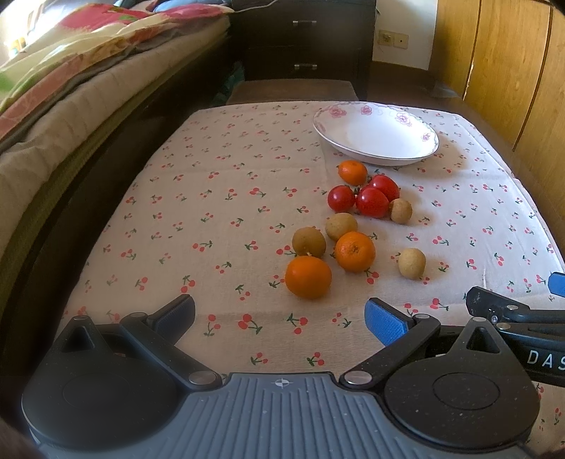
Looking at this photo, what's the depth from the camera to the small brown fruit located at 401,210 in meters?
approx. 0.245 meters
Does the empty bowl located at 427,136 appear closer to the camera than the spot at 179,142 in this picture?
yes
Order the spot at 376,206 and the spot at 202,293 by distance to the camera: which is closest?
the spot at 202,293
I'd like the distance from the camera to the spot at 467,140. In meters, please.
approx. 0.372 meters
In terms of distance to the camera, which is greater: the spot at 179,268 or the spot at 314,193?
the spot at 314,193
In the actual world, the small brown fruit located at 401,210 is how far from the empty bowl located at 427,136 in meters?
approx. 0.179 meters
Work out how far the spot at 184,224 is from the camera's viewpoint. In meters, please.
approx. 0.264 meters
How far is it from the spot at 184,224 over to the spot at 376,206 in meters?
approx. 0.197 meters
